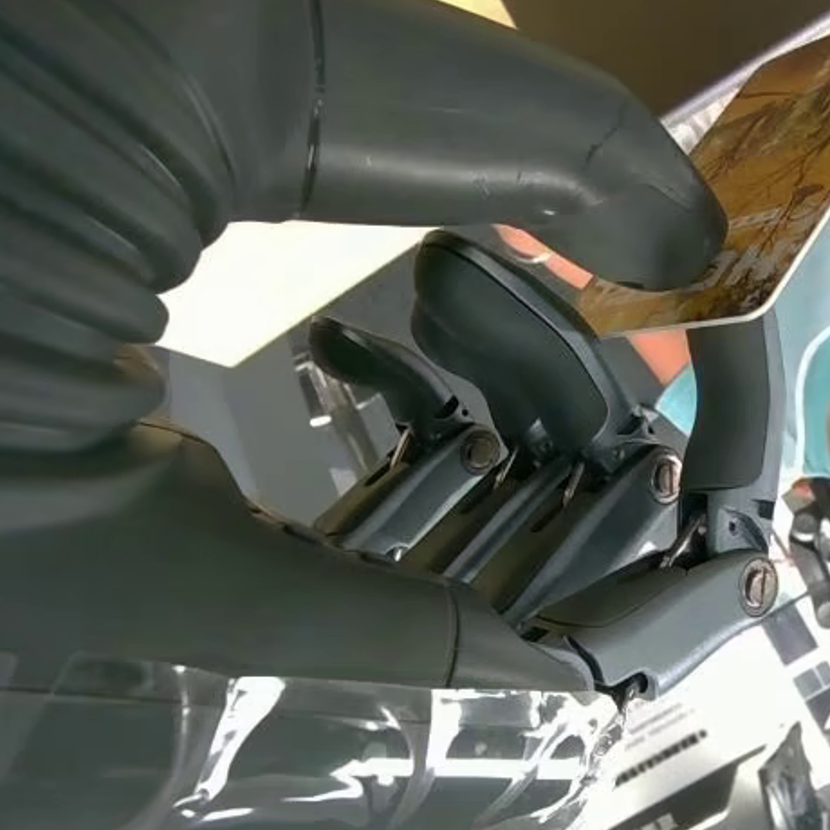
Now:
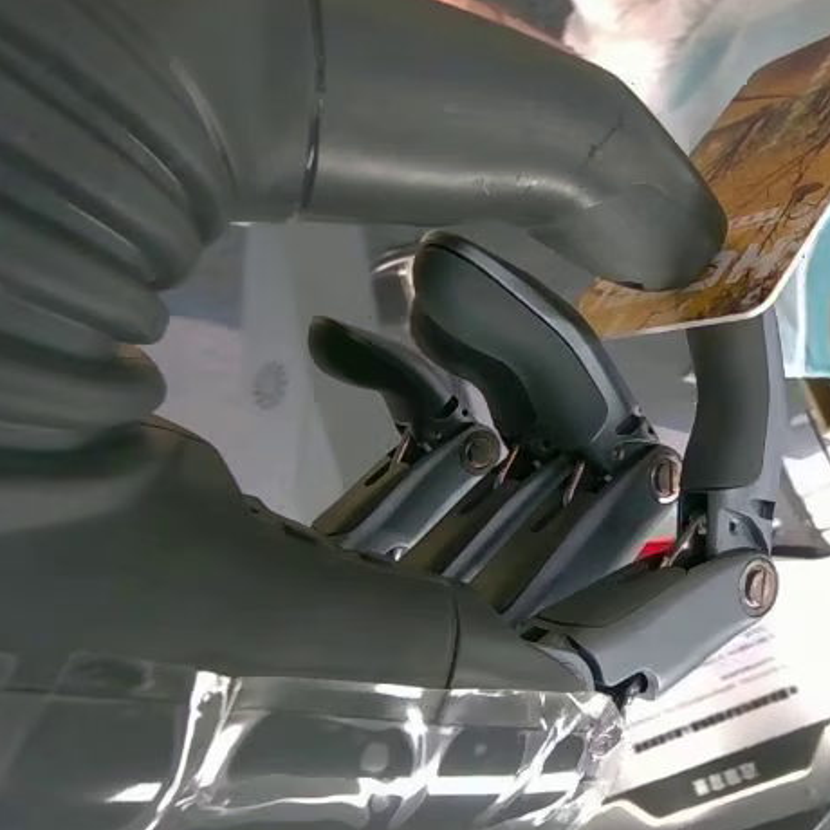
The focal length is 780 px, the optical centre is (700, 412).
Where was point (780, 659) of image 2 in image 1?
[687, 704]
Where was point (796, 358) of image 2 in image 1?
[796, 462]
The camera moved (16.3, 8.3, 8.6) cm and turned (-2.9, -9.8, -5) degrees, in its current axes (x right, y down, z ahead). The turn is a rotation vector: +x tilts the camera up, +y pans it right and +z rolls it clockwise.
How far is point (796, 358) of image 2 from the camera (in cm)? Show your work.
In image 1: (796, 462)
Lens distortion: small
Without the rotation = (796, 462) rotated by (2.9, 9.8, 5) degrees = (932, 438)
Shift in x = 932 - 796 = 136 px
Pixels from centre = 932 - 700 = 232 px
Depth = (focal length * move right - pixels from centre * move ahead) / shift = (780 * 16.3 - 232 * 8.6) / 136 = (12714 - 1995.2) / 136 = 10718.8 / 136 = 78.8 cm
